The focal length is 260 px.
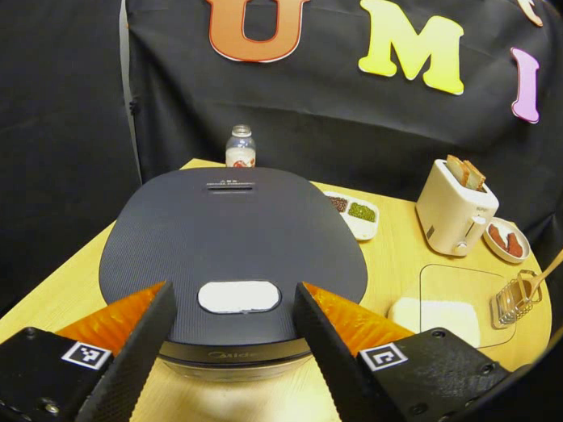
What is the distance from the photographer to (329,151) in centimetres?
70.4

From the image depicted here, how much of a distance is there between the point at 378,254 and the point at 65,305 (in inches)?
20.70

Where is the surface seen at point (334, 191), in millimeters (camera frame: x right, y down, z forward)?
(135, -54, 649)

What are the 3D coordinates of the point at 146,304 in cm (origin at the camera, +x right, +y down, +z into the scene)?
(-6.8, 5.8, 11.4)

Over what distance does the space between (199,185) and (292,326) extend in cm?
17.8

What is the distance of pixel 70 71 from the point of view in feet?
1.407

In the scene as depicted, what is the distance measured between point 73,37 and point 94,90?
0.718 ft

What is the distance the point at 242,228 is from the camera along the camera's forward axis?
0.207 meters

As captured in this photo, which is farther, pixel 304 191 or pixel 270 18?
pixel 270 18

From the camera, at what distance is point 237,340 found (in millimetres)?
130

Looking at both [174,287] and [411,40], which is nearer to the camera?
[174,287]

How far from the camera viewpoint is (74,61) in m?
0.424

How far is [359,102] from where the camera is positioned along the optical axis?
2.045 feet

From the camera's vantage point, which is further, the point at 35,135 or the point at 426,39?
the point at 426,39

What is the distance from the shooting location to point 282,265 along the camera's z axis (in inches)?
7.12

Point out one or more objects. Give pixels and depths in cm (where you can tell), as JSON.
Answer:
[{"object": "wire chopstick holder", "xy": [510, 299]}, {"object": "dark rice cooker", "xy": [229, 240], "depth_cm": 19.4}, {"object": "wooden spoon", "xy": [555, 263]}, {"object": "divided dish", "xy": [355, 210], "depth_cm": 57.1}, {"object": "small bottle", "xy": [240, 148], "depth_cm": 46.0}]

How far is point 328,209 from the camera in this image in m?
0.243

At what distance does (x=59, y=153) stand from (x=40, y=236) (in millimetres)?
301
